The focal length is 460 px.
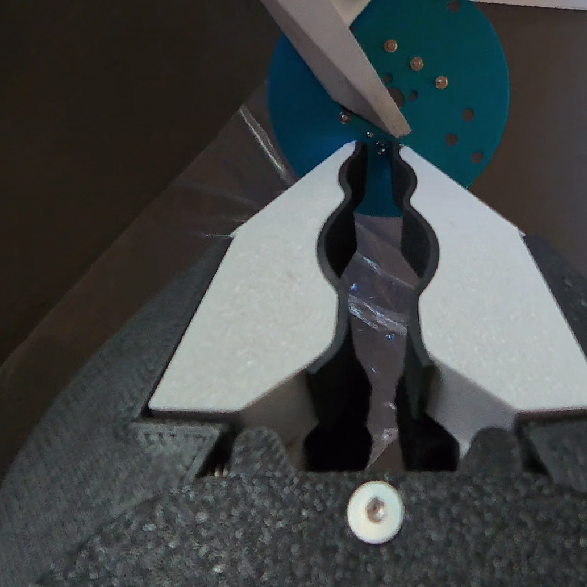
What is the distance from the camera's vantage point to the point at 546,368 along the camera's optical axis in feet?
0.218

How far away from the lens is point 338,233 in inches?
3.95

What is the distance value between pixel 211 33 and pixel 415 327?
18.5 centimetres

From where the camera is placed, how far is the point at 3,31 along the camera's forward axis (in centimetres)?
21.0

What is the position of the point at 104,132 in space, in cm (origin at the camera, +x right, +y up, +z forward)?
(-8.6, 7.7, 22.2)

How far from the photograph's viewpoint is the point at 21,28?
209mm

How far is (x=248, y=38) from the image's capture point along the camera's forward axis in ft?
0.653

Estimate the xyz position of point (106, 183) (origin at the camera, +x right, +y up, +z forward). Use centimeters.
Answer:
(-8.6, 5.5, 23.0)

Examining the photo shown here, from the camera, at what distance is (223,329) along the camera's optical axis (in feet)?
0.268

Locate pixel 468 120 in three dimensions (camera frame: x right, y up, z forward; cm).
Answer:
(5.8, 5.8, 13.7)

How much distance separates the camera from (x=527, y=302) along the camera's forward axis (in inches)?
2.97

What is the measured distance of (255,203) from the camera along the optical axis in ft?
0.743

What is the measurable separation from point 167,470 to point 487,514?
0.127 feet

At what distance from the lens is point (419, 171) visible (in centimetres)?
10.8
